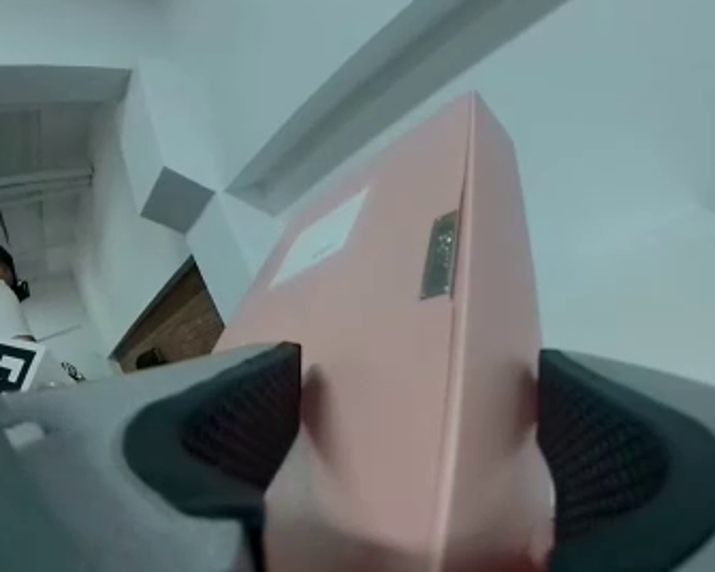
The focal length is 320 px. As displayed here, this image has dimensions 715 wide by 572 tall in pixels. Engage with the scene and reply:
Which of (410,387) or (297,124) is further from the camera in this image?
(297,124)

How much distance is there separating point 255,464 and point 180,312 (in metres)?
2.713

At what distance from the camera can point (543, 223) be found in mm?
711

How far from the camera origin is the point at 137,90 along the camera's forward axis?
3.553ft

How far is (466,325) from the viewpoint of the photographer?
0.278ft

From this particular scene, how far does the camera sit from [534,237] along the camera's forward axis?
2.425 ft

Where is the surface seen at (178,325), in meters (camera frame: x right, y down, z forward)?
(-1.424, 0.363, 2.560)

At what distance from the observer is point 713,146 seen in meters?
0.398

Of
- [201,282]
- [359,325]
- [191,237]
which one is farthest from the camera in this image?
[201,282]

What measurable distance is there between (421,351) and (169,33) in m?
1.826

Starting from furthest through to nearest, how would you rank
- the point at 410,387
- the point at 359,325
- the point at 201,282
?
the point at 201,282 → the point at 359,325 → the point at 410,387

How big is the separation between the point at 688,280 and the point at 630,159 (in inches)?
12.06

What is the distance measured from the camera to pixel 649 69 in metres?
0.414

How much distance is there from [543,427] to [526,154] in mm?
770

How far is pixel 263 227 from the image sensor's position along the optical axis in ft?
4.142

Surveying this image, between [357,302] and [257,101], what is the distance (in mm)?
1055

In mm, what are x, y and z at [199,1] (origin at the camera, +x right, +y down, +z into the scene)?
(-725, -1107, 958)

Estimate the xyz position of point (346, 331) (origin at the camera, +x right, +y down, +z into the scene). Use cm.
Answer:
(-0.4, 1.6, 11.6)

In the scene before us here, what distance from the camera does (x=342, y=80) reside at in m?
0.774

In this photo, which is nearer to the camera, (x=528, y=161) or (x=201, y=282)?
(x=528, y=161)

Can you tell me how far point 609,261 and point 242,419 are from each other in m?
0.794

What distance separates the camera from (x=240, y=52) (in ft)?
2.973

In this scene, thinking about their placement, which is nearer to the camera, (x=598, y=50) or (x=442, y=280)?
(x=442, y=280)
